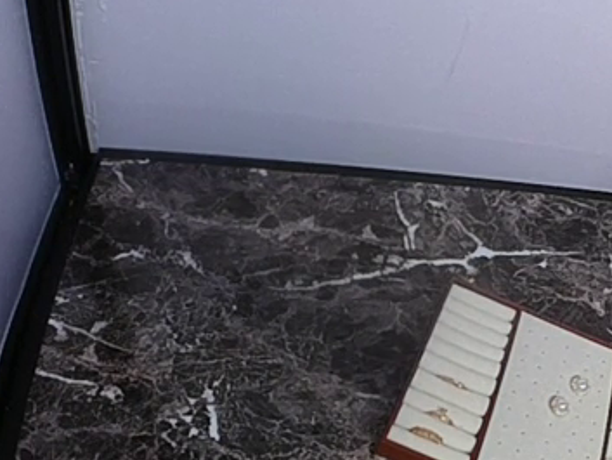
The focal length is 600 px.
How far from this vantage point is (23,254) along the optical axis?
486 millimetres

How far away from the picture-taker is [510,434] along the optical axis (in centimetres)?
36.9

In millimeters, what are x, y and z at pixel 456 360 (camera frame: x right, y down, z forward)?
(106, 93, 407)

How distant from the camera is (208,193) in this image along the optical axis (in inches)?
20.67

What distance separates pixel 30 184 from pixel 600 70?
53.7 centimetres

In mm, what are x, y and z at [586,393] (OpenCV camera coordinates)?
(205, 122, 394)

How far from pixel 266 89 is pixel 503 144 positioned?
0.24m

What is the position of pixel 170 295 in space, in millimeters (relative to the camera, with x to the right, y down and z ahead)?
(-103, 50, 446)

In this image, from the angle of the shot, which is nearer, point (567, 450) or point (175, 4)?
point (567, 450)

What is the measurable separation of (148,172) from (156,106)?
63mm

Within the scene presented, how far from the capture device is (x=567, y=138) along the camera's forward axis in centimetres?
56.2

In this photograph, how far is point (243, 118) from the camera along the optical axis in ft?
1.81

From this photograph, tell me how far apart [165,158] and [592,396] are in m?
0.42

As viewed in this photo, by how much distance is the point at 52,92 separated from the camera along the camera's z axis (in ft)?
1.63

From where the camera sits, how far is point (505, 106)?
1.767 ft

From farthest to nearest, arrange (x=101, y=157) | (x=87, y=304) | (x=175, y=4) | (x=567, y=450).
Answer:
(x=101, y=157) → (x=175, y=4) → (x=87, y=304) → (x=567, y=450)

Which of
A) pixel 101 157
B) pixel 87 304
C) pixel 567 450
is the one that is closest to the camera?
pixel 567 450

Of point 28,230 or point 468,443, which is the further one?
point 28,230

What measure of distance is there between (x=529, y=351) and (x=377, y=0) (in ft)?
1.00

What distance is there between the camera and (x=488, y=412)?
38.1 centimetres

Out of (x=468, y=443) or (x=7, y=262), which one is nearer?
(x=468, y=443)

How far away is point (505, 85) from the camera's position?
521 mm

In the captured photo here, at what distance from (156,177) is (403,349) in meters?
0.27
